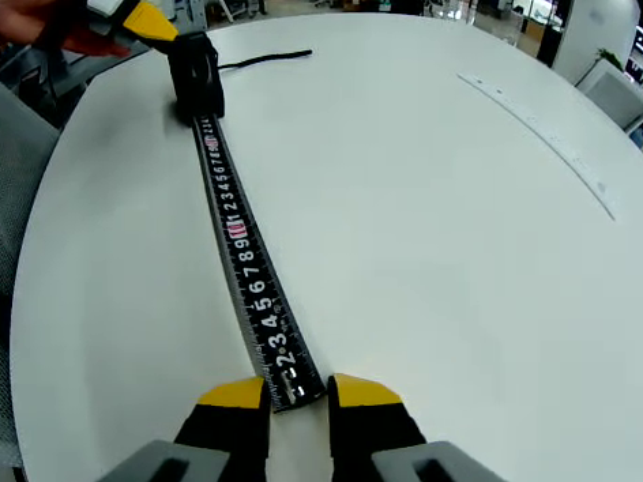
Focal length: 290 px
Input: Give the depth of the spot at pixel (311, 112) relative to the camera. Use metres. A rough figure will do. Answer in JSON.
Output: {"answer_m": 0.25}
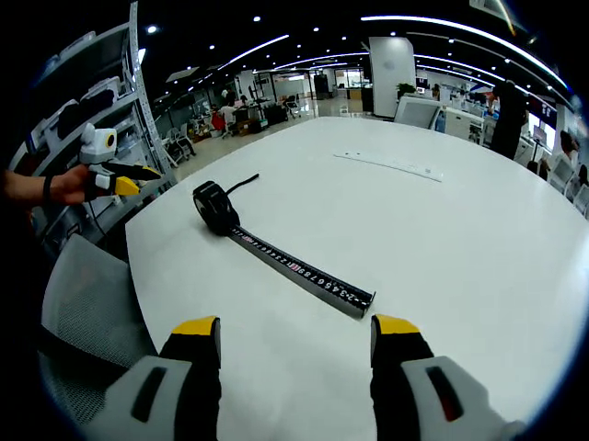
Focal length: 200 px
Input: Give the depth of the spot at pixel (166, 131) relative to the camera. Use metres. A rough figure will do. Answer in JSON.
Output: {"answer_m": 4.21}
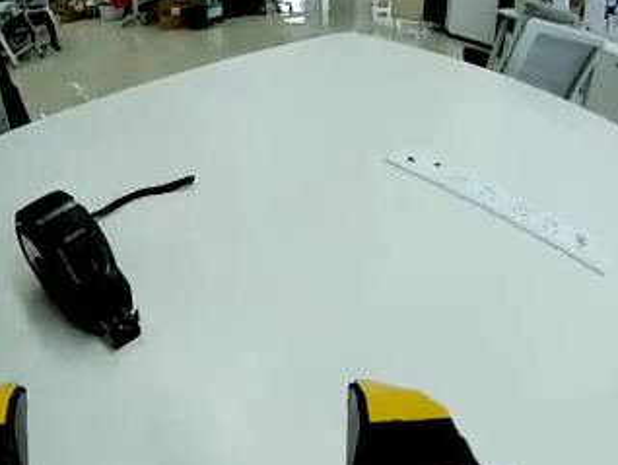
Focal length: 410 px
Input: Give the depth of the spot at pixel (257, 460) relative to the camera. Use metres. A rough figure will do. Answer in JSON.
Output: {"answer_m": 0.20}
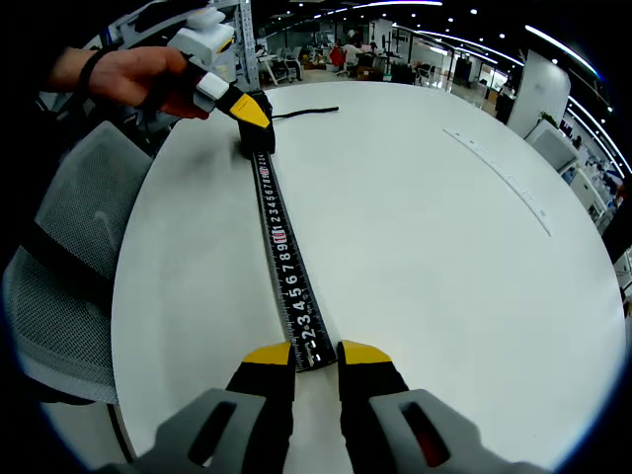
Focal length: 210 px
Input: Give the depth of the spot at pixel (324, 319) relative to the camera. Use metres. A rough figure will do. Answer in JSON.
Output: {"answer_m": 0.14}
